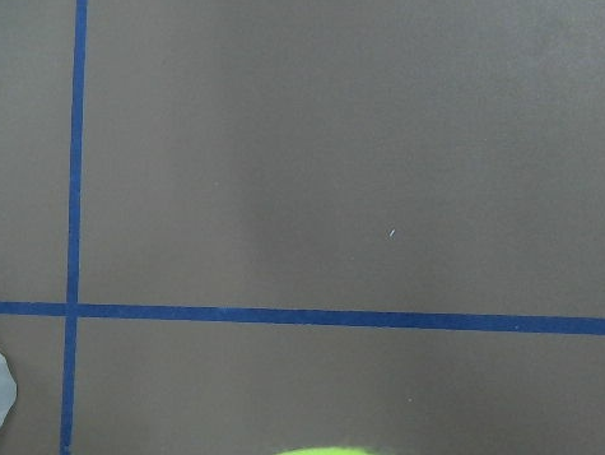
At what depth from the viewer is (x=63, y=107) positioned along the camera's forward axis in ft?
1.512

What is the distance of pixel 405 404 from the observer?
0.378 meters

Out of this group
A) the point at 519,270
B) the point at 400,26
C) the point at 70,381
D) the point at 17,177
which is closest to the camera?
the point at 519,270

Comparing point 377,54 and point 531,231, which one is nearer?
point 531,231

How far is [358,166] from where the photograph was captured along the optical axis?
40.1cm

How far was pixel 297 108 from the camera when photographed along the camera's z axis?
0.415m

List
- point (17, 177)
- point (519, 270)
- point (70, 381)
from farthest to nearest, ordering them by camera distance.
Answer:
point (17, 177), point (70, 381), point (519, 270)

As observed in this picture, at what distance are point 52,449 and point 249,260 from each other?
211mm

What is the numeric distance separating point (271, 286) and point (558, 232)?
18.6 centimetres

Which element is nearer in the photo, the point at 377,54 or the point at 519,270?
the point at 519,270

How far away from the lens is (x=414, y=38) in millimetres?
401

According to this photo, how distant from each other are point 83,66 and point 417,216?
284 mm

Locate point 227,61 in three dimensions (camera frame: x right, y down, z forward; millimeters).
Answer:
(-55, -121, 432)

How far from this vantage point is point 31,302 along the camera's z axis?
1.475 feet

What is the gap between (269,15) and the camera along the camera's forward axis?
16.83 inches

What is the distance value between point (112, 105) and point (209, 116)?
0.269ft

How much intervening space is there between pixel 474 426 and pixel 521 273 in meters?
0.099

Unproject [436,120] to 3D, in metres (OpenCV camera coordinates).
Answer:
(0.087, -0.070, 0.393)

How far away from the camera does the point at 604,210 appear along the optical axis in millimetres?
364

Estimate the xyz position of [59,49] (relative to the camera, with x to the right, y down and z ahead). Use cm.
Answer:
(-19.5, -14.3, 46.7)

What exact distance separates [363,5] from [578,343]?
0.852 feet

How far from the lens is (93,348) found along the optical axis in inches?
17.04

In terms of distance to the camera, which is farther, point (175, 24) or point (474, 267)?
point (175, 24)
